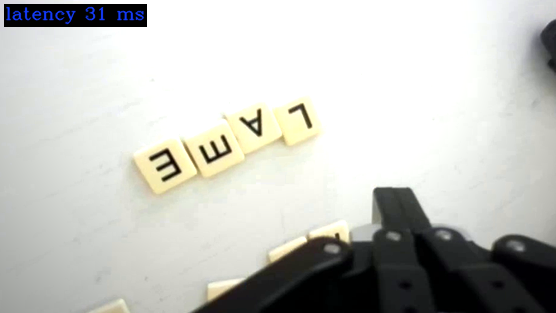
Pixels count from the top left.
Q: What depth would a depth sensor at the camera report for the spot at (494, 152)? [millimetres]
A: Roughly 226 millimeters.
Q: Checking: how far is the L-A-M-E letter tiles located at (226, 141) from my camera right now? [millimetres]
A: Roughly 184 millimeters.
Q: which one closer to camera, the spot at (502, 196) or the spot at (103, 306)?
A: Looks like the spot at (103, 306).
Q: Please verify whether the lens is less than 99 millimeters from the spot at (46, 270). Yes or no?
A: no
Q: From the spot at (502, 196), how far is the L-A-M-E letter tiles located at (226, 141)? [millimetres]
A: Best guess: 156 millimeters.
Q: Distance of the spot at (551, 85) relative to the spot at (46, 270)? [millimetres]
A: It's about 255 millimeters.
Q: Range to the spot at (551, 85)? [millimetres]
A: The spot at (551, 85) sits about 228 millimeters away.
